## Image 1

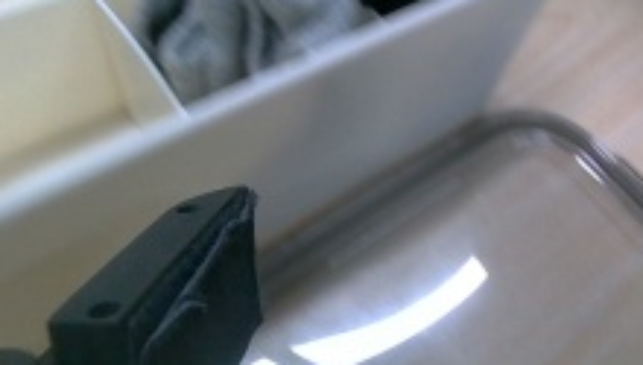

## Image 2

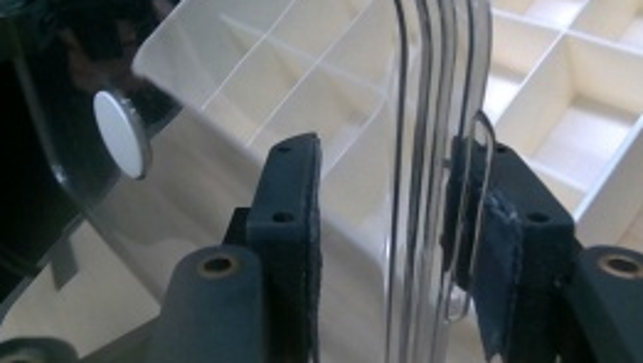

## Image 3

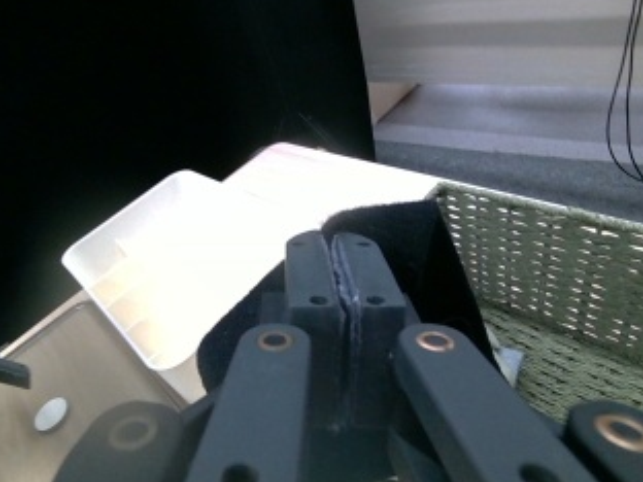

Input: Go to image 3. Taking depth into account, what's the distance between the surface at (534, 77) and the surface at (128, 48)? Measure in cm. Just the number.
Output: 122.3
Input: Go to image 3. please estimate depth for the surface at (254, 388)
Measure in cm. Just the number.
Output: 6.0
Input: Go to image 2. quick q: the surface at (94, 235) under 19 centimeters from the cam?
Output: Nope
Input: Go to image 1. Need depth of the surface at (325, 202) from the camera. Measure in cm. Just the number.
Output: 18.8
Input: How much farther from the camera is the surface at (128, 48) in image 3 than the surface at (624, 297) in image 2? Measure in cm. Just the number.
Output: 113.8
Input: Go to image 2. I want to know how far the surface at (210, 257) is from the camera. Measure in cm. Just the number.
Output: 7.4
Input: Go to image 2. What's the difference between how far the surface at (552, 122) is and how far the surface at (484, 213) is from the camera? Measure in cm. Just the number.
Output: 17.0
